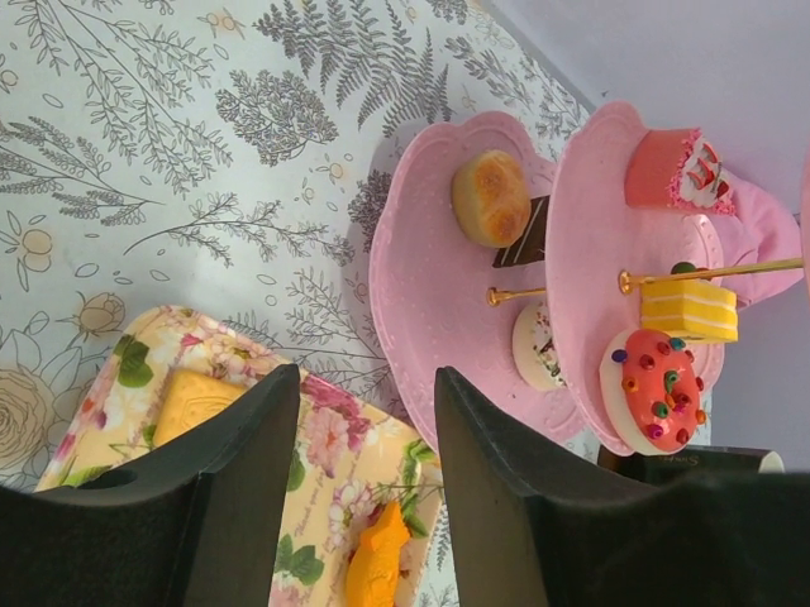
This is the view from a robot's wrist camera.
**Question:** In the OpenGL convention, where the camera looks down the negative z axis, which object has the more negative z value, the yellow biscuit or the orange bun?
**Answer:** the orange bun

**Question:** Suppose the image were accidentally flipped horizontally. Would the yellow biscuit then show up to the left or right of the orange cake?
**Answer:** right

**Question:** Exchanging the orange bun with the yellow biscuit, does the yellow biscuit travel toward the image's left or right side?
**Answer:** right

**Question:** If the gripper must move toward the orange bun, should it shift right or left in this view?
**Answer:** right

